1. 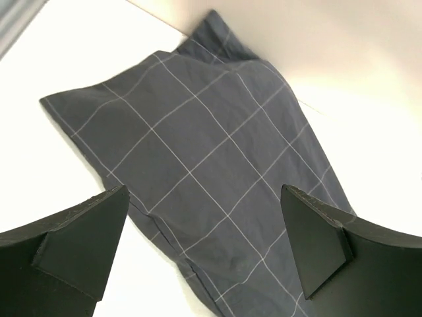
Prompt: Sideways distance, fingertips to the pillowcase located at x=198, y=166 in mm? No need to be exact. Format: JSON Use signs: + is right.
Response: {"right_mm": -16}

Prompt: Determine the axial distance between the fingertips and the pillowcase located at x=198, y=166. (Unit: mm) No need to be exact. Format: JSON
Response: {"result_mm": 171}

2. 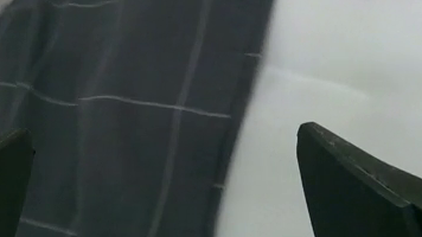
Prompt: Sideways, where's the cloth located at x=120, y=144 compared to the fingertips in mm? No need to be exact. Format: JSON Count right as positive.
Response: {"right_mm": -36}

